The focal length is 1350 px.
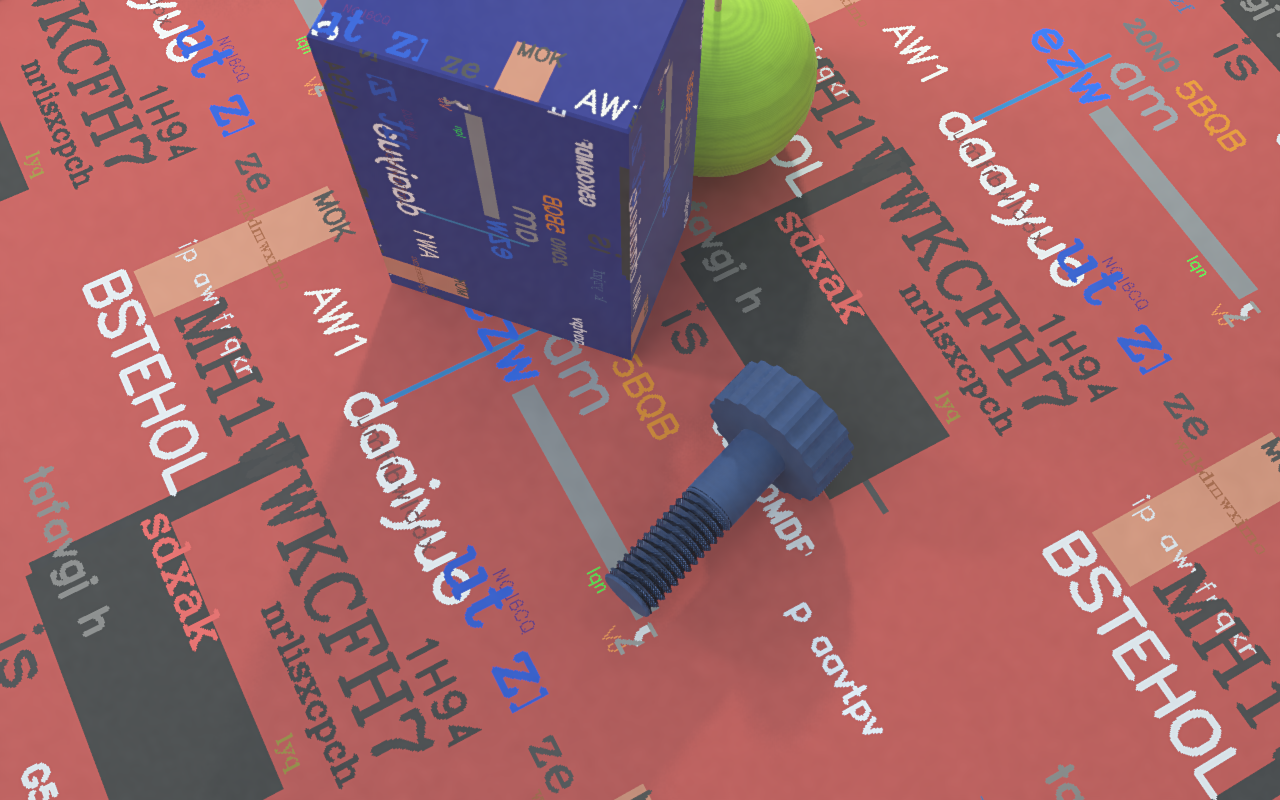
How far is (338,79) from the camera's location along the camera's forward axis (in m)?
0.391

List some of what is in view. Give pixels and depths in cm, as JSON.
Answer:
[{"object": "bolt", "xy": [758, 455], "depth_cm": 44.5}]

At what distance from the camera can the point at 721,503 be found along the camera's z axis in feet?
1.441

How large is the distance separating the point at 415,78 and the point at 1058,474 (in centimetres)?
26.1

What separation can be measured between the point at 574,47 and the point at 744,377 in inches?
5.07

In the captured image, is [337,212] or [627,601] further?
[337,212]

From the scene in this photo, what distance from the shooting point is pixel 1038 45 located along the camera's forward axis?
55.3 centimetres

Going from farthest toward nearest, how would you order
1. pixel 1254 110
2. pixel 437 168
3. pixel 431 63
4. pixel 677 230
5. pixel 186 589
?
1. pixel 1254 110
2. pixel 677 230
3. pixel 186 589
4. pixel 437 168
5. pixel 431 63

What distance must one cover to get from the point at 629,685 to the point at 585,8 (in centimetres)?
21.6

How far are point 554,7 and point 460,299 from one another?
5.76 inches

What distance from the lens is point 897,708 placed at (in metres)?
0.446

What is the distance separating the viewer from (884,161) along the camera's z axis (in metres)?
0.531

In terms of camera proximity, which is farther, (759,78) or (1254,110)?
(1254,110)

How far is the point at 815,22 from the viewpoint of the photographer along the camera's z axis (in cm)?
55.8

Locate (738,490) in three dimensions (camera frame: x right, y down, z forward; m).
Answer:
(0.032, 0.030, 0.442)

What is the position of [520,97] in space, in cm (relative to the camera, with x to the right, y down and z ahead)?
(-3.2, -8.2, 36.8)

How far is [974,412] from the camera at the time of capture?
0.488 m

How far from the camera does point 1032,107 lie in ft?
1.775
